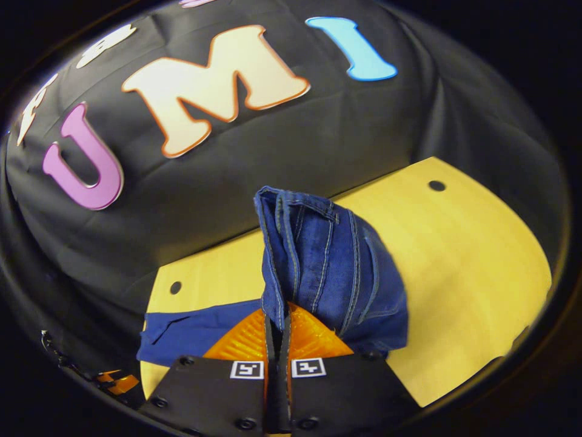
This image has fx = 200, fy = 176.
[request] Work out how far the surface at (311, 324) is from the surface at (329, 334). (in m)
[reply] Somewhere around 0.016 metres.
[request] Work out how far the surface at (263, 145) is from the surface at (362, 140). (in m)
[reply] Somewhere around 0.234 metres.
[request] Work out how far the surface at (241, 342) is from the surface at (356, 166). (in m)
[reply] Somewhere around 0.473 metres.
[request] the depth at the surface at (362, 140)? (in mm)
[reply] About 406 millimetres from the camera.
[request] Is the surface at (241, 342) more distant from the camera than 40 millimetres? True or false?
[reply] true
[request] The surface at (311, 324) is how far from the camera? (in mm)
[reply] That's 104 millimetres.
